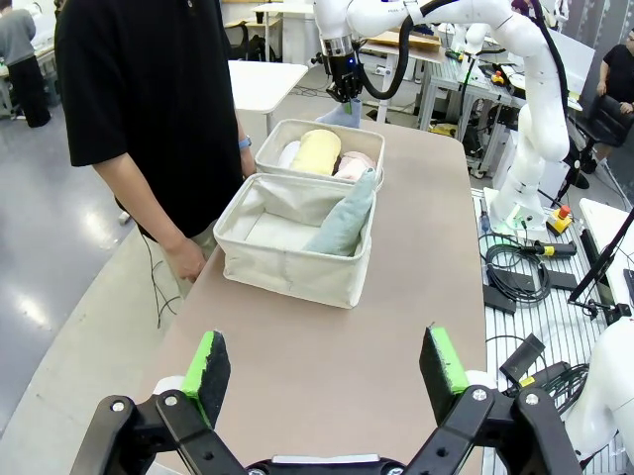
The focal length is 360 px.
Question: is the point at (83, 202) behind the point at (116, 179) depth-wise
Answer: yes

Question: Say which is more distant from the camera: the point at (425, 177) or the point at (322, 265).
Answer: From the camera's viewpoint, the farther of the point at (425, 177) and the point at (322, 265) is the point at (425, 177).

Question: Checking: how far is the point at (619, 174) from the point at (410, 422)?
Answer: The point at (619, 174) and the point at (410, 422) are 4.165 m apart.

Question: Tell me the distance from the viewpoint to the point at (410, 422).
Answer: From where the picture was taken, the point at (410, 422) is about 0.527 m away.

